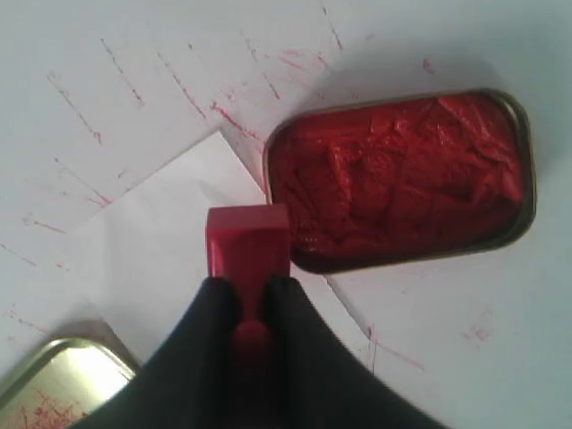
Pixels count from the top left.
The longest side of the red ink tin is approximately 0.13 metres.
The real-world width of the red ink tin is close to 0.08 metres.
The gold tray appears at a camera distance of 0.27 metres.
